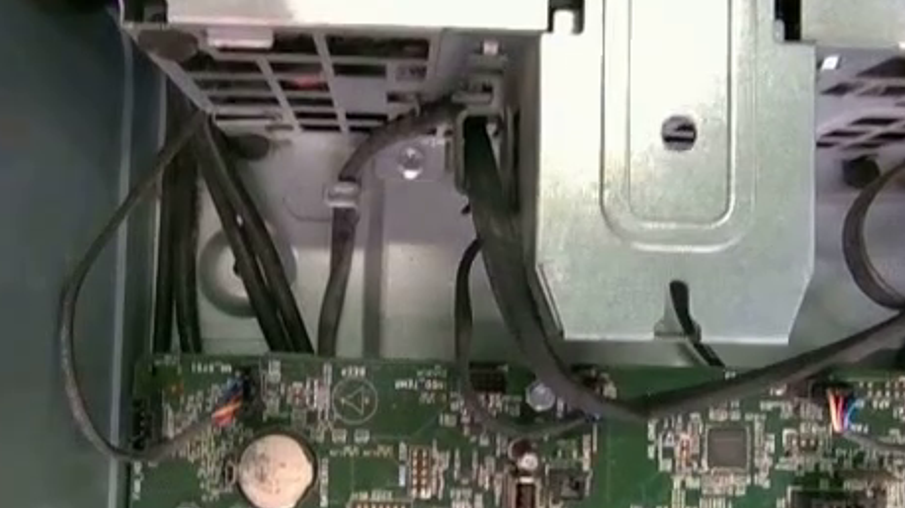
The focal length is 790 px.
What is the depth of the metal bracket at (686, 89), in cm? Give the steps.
Physical size ≈ 4.9 cm
Endpoints: (532, 86), (813, 92)
Size in the image = √((813 - 532)² + (92 - 86)²) = 281 px
Depth = focal length · physical size / size in the image = 790 · 4.9 / 281 = 13.8 cm
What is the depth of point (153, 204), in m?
0.229
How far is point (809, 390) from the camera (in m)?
0.217
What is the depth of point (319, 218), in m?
0.234
